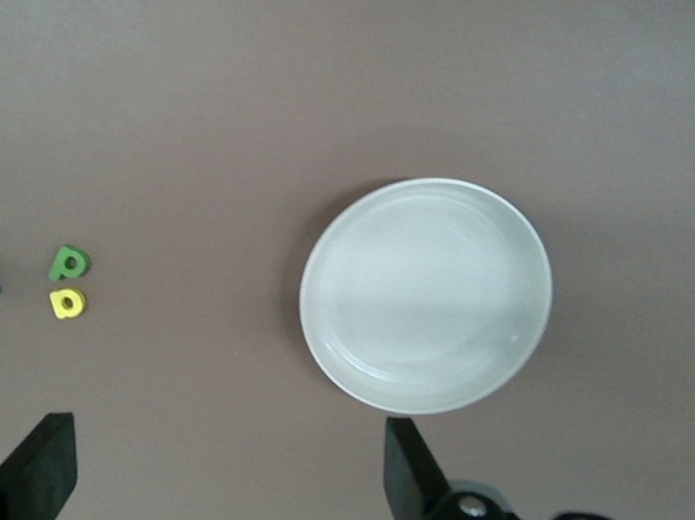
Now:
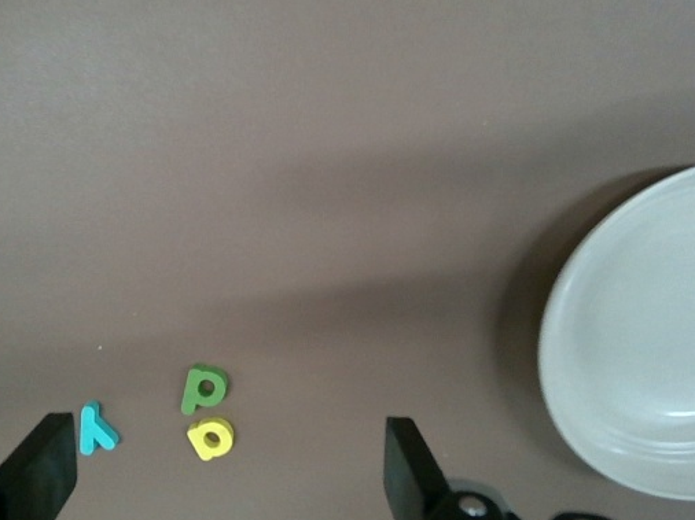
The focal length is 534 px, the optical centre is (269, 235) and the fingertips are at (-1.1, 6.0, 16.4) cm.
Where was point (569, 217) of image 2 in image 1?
[340, 201]
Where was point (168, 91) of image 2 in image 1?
[87, 41]
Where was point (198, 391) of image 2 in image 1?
[64, 265]
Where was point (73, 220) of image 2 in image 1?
out of view
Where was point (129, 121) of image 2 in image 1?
[54, 55]
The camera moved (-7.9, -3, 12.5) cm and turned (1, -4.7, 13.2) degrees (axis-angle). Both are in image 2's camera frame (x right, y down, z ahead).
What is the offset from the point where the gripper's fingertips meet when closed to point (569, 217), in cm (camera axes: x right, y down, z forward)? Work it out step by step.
Same point in image 1: (340, 201)
Lens distortion: small
Corrected for the turn = (340, 201) rotated by (-1, 4.7, -13.2) degrees = (376, 189)
Shift in x = 376 - 569 = -193 px
Pixels from centre = 376 - 269 = 107 px
Depth = (focal length · move right - pixels from centre · move ahead) / shift = (534 · (-7.9) - 107 · 12.5) / (-193) = (-4218.6 - 1337.5) / (-193) = -5556.1 / (-193) = 28.8 cm
Right of the camera = (x - centre x) · depth / focal length = (569 - 269) · 28.8 / 534 = 16.2 cm
Down from the camera = (y - centre y) · depth / focal length = (217 - 235) · 28.8 / 534 = -1.0 cm
From the fingertips = (right, down, depth) - fingertips = (16.2, -1.0, 28.8) - (-1.1, 6.0, 16.4) = (17.3, -7.0, 12.4) cm
Between the fingers? no
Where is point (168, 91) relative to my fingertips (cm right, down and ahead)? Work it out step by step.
Same point in image 1: (87, 41)
Lens distortion: small
Corrected for the turn = (87, 41) rotated by (-1, 4.7, -13.2) degrees = (98, 97)
Shift in x = 98 - 168 = -70 px
Pixels from centre = 98 - 269 = -171 px
Depth = (focal length · move right - pixels from centre · move ahead) / shift = (534 · (-7.9) - (-171) · 12.5) / (-70) = (-4218.6 - (-2137.5)) / (-70) = -2081.1 / (-70) = 29.7 cm
Right of the camera = (x - centre x) · depth / focal length = (168 - 269) · 29.7 / 534 = -5.6 cm
Down from the camera = (y - centre y) · depth / focal length = (91 - 235) · 29.7 / 534 = -8.0 cm
From the fingertips = (right, down, depth) - fingertips = (-5.6, -8.0, 29.7) - (-1.1, 6.0, 16.4) = (-4.5, -14.0, 13.3) cm
Between the fingers? no
